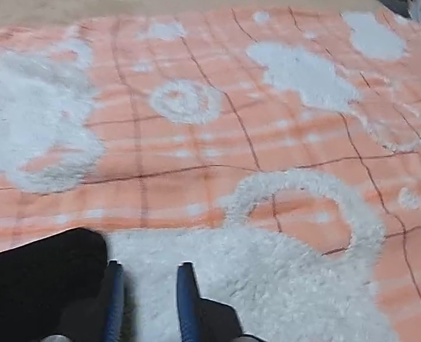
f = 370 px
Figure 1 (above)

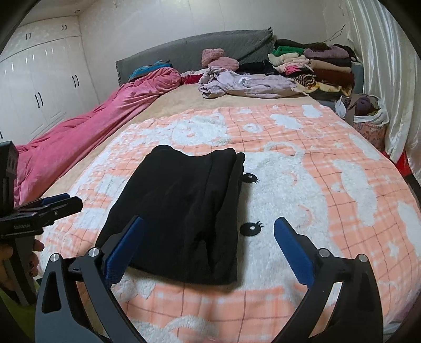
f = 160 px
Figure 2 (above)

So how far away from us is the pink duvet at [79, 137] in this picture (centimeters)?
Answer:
It's about 59.4 centimeters away.
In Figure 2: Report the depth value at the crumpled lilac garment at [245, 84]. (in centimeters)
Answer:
85.3 centimeters.
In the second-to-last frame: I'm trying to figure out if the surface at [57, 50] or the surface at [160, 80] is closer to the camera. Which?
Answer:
It's the surface at [160, 80].
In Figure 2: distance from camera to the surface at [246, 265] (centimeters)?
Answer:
Looks like 17.6 centimeters.
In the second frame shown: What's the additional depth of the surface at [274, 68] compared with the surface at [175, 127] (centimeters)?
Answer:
Roughly 80.6 centimeters.
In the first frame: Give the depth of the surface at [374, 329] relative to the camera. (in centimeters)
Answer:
Looks like 16.3 centimeters.
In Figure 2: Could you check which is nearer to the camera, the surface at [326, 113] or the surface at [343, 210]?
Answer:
The surface at [343, 210] is nearer the lens.
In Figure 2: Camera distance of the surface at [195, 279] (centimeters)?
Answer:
The depth is 14.3 centimeters.
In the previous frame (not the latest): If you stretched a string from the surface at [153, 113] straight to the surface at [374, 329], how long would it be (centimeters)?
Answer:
Somewhere around 22.3 centimeters.
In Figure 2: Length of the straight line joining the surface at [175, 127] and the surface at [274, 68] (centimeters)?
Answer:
Roughly 150.4 centimeters.
